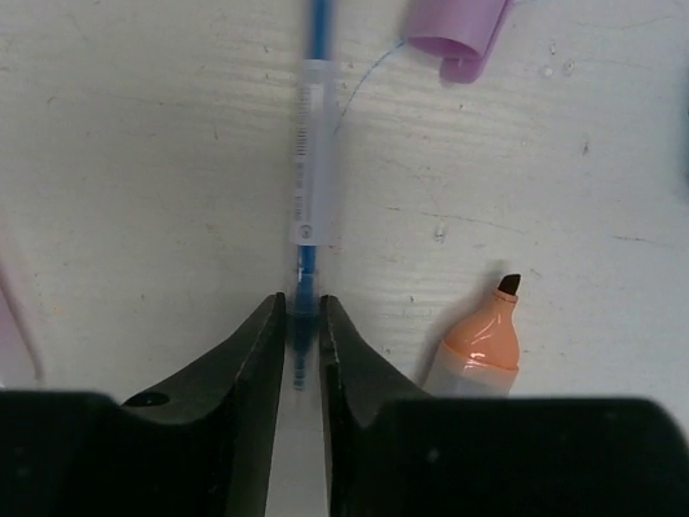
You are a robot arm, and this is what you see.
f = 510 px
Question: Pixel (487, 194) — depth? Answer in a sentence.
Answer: The camera sees pixel (487, 194) at a depth of 14.7 cm.

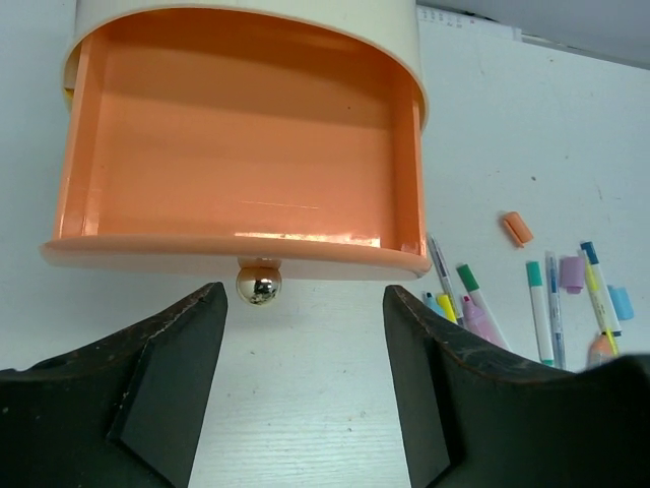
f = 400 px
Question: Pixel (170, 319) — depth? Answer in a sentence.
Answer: The camera sees pixel (170, 319) at a depth of 10.5 cm.

